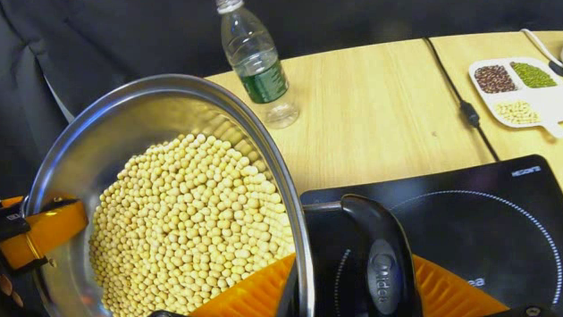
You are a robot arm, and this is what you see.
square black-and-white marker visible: No
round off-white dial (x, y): Round off-white dial not found
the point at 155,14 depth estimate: 0.52 m
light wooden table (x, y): 385,106
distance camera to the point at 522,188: 0.20 m
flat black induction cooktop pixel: 510,231
